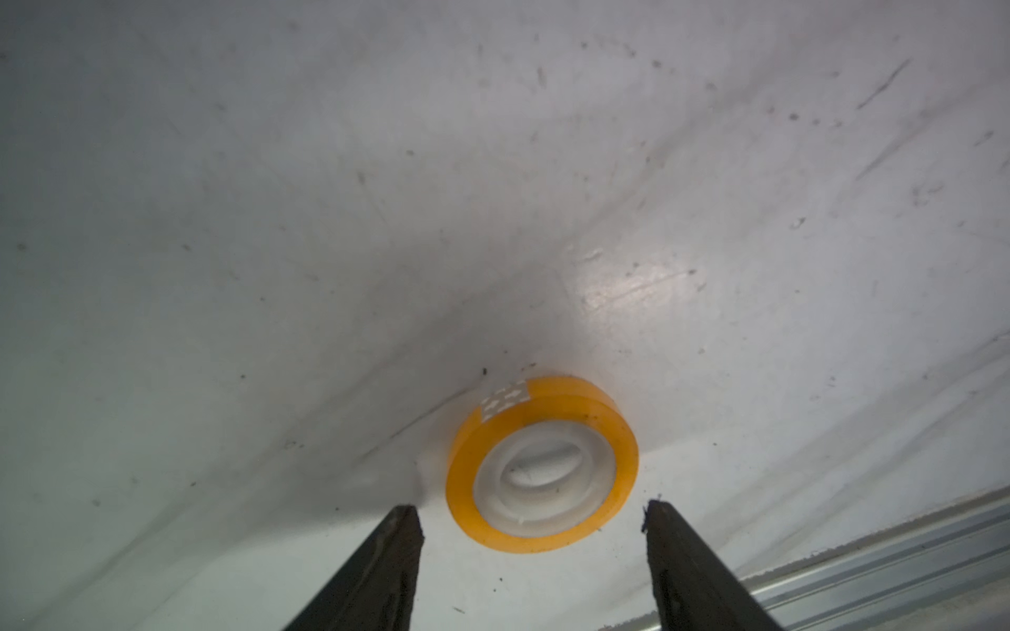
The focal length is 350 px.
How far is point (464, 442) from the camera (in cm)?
8.9
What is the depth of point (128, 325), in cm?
6.9
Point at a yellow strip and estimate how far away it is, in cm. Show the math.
Pixel: (563, 397)
Edge pixels: (452, 513), (625, 422)
Span in the image = √((625 - 452)² + (513 - 422)²) = 195 px
Actual span ≈ 5.2 cm
Distance = focal length × actual span / span in the image = 350 × 5.2 / 195 = 9.3 cm
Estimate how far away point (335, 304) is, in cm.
7.4
